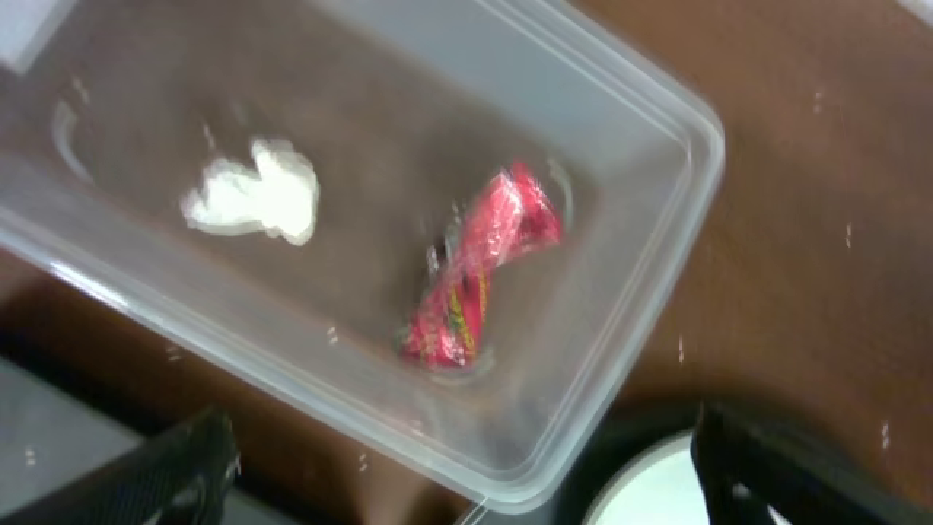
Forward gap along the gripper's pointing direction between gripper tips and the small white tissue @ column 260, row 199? 15.0 centimetres
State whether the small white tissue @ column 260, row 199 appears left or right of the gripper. left
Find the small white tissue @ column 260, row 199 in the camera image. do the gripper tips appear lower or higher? lower
